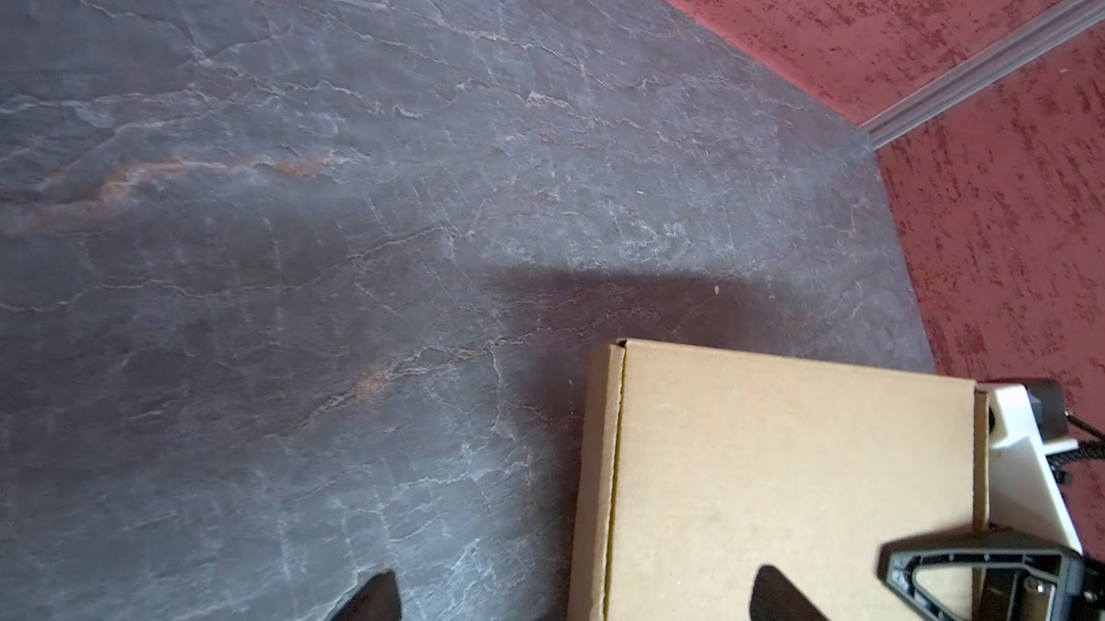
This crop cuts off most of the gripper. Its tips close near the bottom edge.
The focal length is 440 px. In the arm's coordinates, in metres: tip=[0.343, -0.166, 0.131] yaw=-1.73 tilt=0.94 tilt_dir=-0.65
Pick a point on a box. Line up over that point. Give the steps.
Box: pixel (754, 462)
Spot straight below the gripper: (418, 551)
Gap right in the picture ≈ 0.122 m
Gap up in the picture ≈ 0.033 m
Picture right, in the arm's axes = (cos(yaw), sin(yaw)) = (cos(-1.73), sin(-1.73)) = (-0.159, -0.987)
Picture up, in the arm's axes = (-sin(yaw), cos(yaw)) = (0.987, -0.159)
Move = gap right * picture right + gap up * picture up = 0.122 * (-0.159, -0.987) + 0.033 * (0.987, -0.159) = (0.013, -0.126) m
Target = tip + move = (0.343, -0.166) + (0.013, -0.126) = (0.356, -0.292) m
Length of the move = sqrt(0.013^2 + (-0.126)^2) = 0.127 m
Lined up already (within 0.02 m)? 0.127 >= 0.02, so no
